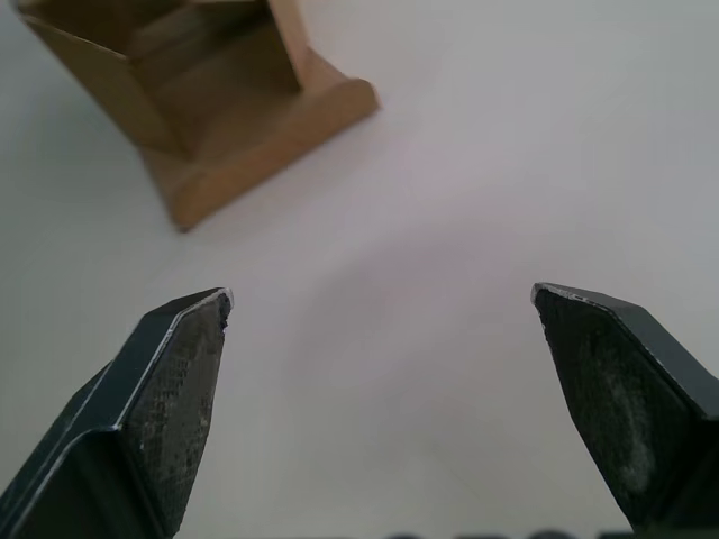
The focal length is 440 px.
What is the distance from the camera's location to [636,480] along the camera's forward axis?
68 mm

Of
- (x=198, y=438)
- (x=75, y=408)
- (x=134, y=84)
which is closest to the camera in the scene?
(x=75, y=408)

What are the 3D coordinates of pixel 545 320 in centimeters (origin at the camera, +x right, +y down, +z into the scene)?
(4.1, 1.2, 9.6)

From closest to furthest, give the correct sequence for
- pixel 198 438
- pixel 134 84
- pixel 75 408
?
pixel 75 408, pixel 198 438, pixel 134 84

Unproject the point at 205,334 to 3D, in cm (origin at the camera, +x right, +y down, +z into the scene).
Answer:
(-3.0, 1.3, 8.6)

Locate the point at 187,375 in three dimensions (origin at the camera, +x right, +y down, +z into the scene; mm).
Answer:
(-29, 19, 75)

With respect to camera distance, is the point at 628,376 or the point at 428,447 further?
the point at 428,447

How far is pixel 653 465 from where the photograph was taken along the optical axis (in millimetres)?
64

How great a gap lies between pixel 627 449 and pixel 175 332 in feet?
0.247

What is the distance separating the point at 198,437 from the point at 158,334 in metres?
0.022

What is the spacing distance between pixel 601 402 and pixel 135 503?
7.5cm

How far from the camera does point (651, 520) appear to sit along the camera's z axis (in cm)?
6.5

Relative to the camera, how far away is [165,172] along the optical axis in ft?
0.640

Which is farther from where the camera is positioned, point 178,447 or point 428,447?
point 428,447

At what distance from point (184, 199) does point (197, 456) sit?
12.4 cm

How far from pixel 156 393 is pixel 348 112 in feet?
0.493

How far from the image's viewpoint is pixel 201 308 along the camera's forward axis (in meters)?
0.085

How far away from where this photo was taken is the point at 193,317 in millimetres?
81

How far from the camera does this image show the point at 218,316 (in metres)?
0.095

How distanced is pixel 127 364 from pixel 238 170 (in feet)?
0.425

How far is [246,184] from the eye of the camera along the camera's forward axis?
0.602ft

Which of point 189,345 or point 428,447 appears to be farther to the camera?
point 428,447

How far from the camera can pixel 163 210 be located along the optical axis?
18.9 cm
